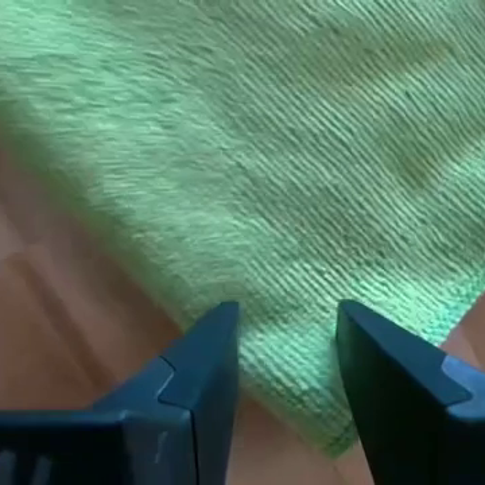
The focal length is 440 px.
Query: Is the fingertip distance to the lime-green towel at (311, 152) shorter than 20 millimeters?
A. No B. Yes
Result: A. No
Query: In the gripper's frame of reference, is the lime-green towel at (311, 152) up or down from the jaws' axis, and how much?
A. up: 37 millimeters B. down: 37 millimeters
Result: A. up: 37 millimeters
